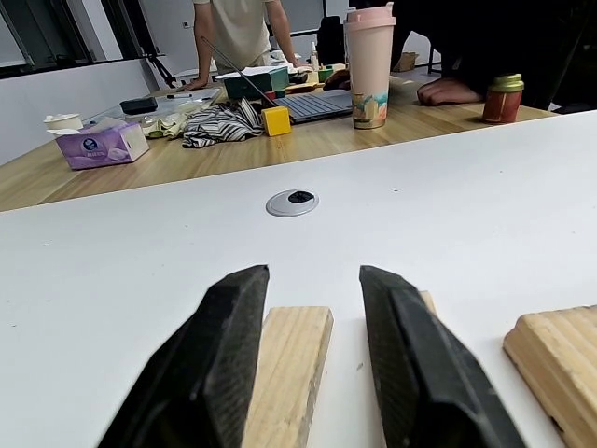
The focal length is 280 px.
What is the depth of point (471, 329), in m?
0.150
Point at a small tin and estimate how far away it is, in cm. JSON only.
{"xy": [503, 98], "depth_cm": 43.4}
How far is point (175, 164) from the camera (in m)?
0.469
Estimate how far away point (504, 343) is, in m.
0.135
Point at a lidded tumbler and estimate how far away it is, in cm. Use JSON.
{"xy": [370, 65], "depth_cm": 46.8}
